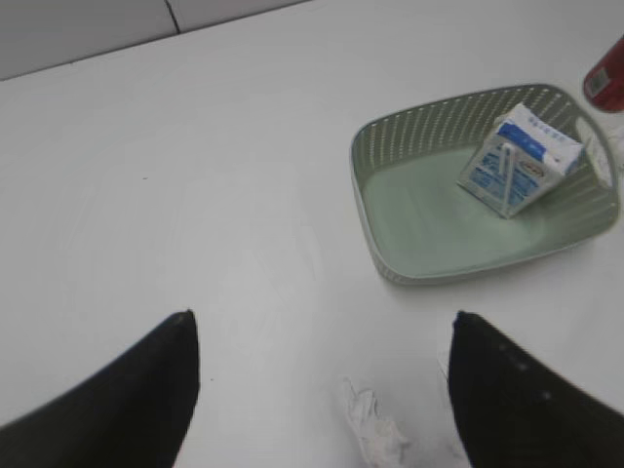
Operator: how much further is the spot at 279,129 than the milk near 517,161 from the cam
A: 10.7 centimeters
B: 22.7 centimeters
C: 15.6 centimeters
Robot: A
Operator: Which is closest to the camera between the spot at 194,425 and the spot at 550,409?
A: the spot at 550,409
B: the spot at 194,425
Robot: A
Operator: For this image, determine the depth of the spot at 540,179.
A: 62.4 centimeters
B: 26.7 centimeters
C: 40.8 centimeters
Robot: C
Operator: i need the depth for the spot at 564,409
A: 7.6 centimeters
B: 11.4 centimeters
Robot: A
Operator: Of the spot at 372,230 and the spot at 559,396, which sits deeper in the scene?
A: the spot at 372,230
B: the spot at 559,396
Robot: A
